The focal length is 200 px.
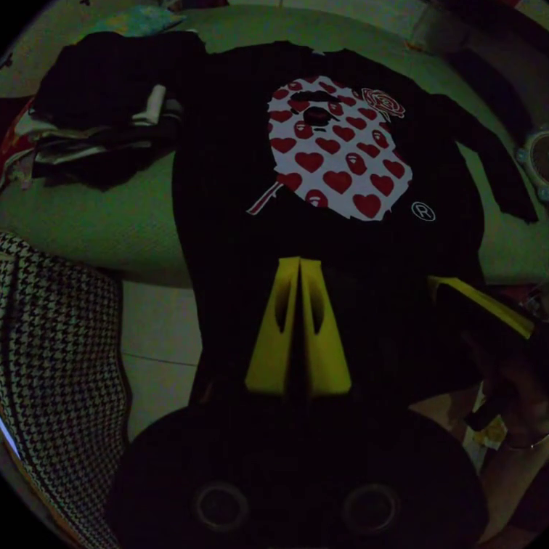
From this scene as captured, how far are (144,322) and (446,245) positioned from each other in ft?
4.863

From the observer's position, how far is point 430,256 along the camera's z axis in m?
0.380

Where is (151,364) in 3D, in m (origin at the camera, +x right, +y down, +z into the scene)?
(-0.763, 0.539, 1.064)

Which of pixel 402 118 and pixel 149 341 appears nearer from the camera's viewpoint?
pixel 402 118

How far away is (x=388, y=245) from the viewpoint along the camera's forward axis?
383 mm

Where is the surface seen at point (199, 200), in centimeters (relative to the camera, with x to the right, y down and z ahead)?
(-16.3, -15.6, 40.8)

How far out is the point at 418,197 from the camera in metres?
0.408

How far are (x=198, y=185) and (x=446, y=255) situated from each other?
1.992ft

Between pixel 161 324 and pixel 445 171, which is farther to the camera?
pixel 161 324

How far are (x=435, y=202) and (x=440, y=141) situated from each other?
0.284 m

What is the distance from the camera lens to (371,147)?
0.440 meters

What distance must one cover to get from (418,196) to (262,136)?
0.419m

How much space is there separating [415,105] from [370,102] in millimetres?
205

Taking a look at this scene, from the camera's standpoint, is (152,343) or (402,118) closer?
(402,118)

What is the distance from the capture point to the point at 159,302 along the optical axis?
115.0 centimetres

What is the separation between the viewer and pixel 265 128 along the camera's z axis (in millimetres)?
445

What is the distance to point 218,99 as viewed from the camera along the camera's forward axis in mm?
459

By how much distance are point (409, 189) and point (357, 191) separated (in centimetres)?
15.1

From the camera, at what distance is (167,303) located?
3.775ft

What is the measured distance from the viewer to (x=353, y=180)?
0.414m

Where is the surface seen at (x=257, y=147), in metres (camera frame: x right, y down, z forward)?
(-0.047, -0.298, 0.432)
